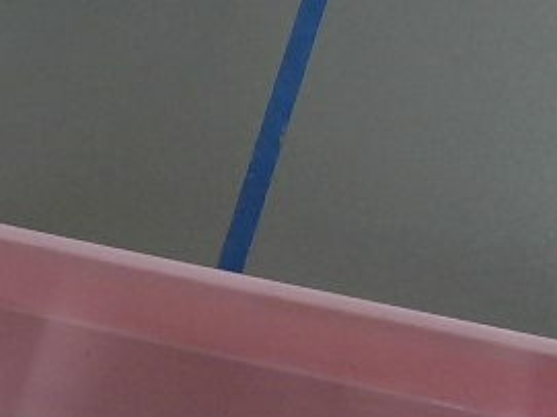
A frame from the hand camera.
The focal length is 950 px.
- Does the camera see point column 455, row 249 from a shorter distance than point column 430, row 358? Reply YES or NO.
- NO
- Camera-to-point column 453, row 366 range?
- 28.1 centimetres
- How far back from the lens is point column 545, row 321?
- 34.6 centimetres
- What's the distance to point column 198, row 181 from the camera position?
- 36.7 centimetres
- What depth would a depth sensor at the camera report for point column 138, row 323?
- 32.7 centimetres
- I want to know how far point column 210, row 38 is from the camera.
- 38.4 centimetres
